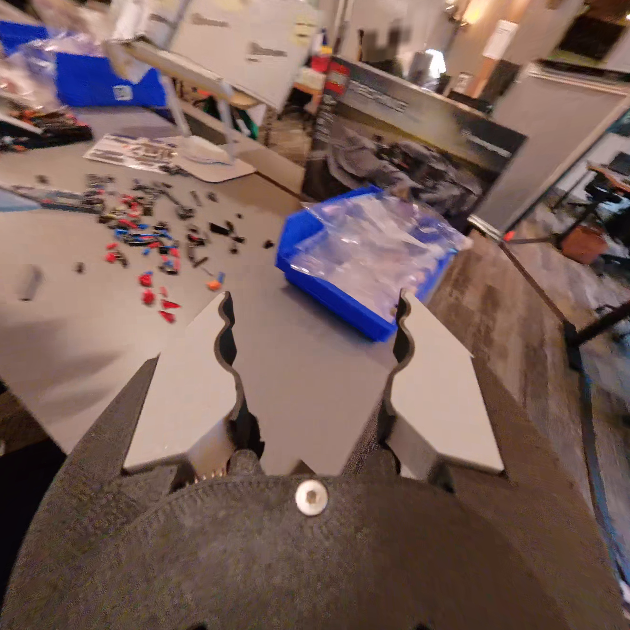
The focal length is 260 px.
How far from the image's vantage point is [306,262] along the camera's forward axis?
0.384 m

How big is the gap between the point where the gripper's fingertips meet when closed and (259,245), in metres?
0.362

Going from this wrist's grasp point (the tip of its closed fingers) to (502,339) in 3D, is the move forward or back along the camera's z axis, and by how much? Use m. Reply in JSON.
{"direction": "forward", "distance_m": 1.610}

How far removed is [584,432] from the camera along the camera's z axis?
1.402 m

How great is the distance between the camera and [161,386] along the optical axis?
0.076m

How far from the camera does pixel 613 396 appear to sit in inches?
65.39

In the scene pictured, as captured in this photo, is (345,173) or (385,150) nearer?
(385,150)

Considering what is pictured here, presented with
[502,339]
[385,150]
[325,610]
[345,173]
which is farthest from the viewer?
[502,339]

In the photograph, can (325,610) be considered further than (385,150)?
No

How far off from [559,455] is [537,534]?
177.5 centimetres

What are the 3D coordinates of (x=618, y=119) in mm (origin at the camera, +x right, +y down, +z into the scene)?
(544, -351, 474)

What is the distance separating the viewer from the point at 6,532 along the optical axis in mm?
313

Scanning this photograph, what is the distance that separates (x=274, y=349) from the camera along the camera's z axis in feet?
1.127

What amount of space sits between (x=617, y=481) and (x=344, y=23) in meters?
4.837

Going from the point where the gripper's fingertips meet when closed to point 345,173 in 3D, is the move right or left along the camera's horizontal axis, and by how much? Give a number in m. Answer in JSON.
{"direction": "right", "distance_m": 0.068}

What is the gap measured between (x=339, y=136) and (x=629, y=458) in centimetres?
208.9

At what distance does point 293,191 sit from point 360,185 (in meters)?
0.174

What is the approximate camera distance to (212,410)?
0.069 m

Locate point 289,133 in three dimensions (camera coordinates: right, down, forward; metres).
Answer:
(-0.349, -2.459, 3.586)

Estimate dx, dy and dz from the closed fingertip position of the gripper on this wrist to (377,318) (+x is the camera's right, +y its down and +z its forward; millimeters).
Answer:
(84, 19, 203)

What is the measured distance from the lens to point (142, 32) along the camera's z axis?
0.483 metres

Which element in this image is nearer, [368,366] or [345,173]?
[368,366]

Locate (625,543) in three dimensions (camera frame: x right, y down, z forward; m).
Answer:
(1.252, 0.921, 1.065)

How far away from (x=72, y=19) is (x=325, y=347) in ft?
3.055

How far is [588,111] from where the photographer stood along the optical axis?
19.93 inches

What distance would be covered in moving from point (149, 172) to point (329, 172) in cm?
38.3

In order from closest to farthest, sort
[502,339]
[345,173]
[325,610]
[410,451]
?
1. [325,610]
2. [410,451]
3. [345,173]
4. [502,339]
